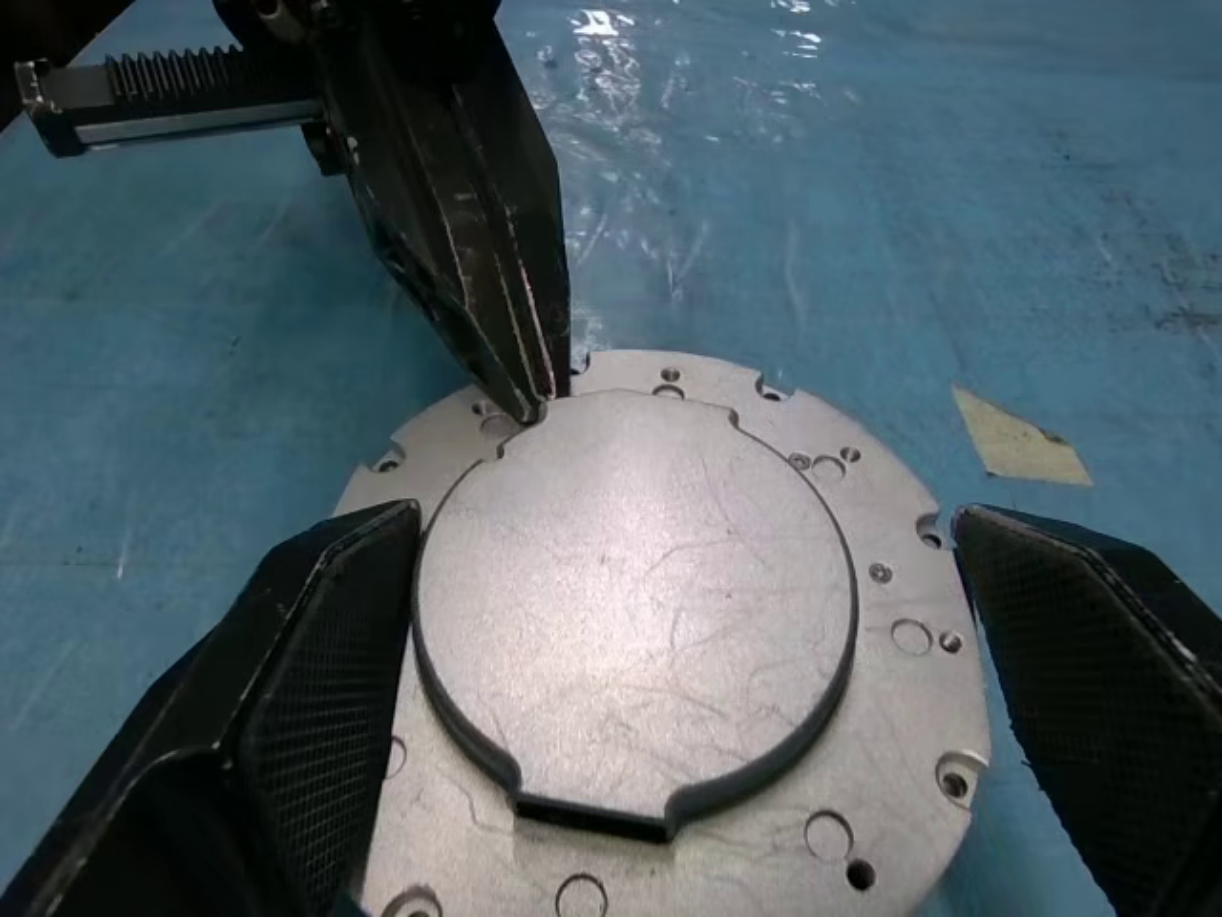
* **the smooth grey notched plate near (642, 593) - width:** 5 cm.
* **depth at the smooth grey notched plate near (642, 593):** 9 cm.
